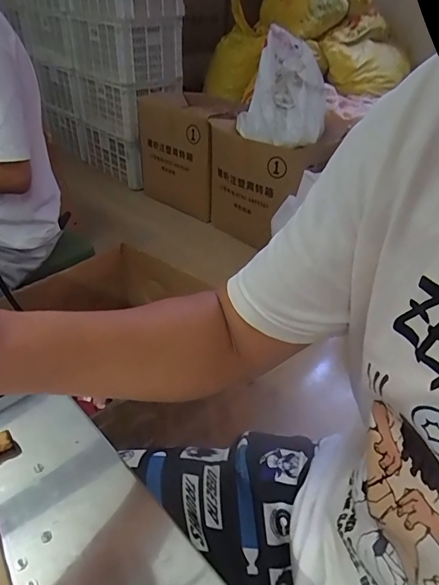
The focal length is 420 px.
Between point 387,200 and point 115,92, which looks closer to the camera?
point 387,200

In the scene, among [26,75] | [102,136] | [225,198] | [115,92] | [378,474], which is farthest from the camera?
[102,136]

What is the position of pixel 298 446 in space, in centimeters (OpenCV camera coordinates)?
(10.0, 19.5, 53.7)

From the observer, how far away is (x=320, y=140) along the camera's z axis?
1800 millimetres

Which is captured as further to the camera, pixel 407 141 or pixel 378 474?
pixel 378 474

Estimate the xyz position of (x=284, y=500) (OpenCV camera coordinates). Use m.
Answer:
(0.073, 0.234, 0.477)

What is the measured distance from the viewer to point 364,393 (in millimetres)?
484

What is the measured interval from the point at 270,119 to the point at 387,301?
171.5 cm

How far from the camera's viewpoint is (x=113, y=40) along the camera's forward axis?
2.21m

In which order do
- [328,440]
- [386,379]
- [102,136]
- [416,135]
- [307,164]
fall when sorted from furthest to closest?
[102,136], [307,164], [328,440], [386,379], [416,135]

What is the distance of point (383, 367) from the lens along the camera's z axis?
0.29 meters

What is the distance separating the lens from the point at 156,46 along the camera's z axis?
228.9 centimetres

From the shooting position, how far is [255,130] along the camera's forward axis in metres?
1.80

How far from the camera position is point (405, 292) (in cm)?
26.3

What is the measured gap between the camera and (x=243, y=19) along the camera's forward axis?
2.52 metres

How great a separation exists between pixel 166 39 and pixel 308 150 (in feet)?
3.87

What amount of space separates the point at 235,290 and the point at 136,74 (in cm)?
233.1

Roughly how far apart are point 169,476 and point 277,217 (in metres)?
1.27

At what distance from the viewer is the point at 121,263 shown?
3.789 feet

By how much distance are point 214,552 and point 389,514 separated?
0.25 metres

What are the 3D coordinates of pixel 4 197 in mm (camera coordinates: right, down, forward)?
(-469, -206, 927)

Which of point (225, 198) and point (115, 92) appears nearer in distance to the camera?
point (225, 198)

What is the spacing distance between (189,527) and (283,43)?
172.8 centimetres
